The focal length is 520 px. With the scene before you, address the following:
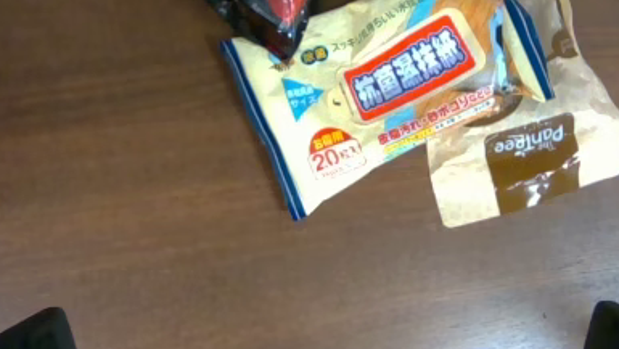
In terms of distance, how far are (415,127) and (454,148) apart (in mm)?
65

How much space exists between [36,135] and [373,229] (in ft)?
0.805

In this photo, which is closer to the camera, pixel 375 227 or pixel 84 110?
pixel 84 110

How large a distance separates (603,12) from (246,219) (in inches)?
13.78

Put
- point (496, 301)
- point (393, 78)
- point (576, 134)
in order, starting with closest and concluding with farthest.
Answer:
point (393, 78)
point (576, 134)
point (496, 301)

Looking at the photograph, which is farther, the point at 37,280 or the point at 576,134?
the point at 576,134

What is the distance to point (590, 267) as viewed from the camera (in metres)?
0.424

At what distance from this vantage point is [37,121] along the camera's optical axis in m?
0.360

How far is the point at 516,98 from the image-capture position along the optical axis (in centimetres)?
37.6

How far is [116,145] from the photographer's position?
36.7cm

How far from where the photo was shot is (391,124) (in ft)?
1.142

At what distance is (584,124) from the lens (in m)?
0.382

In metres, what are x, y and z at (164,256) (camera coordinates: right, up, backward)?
(-0.100, -0.057, -0.371)

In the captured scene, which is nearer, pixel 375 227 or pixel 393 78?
pixel 393 78

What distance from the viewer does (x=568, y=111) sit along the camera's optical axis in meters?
0.378

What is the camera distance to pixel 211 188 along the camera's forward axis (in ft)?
1.236

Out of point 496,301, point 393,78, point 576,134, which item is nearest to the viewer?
point 393,78

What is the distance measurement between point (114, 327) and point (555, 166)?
0.338 meters

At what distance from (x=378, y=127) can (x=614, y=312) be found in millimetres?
269

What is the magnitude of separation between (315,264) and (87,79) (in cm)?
20.7

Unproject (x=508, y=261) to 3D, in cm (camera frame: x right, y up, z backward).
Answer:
(15.9, -6.9, -41.2)

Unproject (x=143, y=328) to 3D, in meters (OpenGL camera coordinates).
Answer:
(-0.113, -0.105, -0.367)

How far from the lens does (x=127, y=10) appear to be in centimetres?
37.1
